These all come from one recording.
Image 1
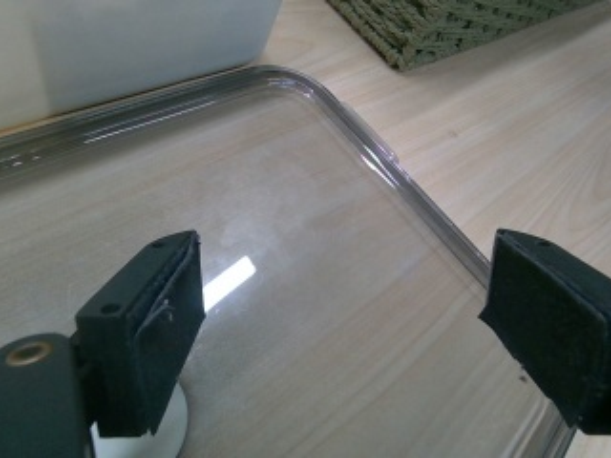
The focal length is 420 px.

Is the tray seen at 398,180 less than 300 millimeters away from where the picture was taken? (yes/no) Yes.
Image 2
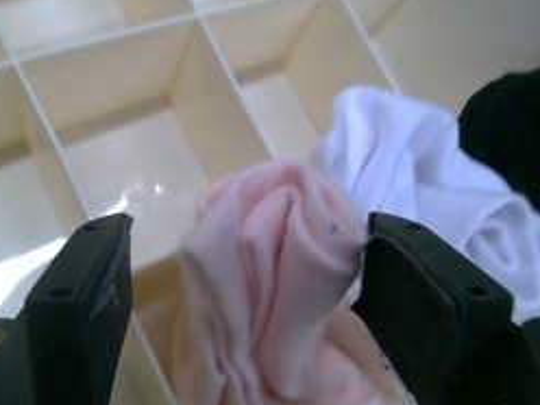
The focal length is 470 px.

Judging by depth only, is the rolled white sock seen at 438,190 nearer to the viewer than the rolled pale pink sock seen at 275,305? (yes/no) No.
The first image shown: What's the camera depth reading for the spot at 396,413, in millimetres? 141 millimeters.
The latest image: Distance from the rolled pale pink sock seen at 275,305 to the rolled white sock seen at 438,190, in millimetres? 84 millimeters.
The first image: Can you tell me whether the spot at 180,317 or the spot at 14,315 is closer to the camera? The spot at 180,317.
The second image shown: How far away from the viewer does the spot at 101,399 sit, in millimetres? 74 millimeters.
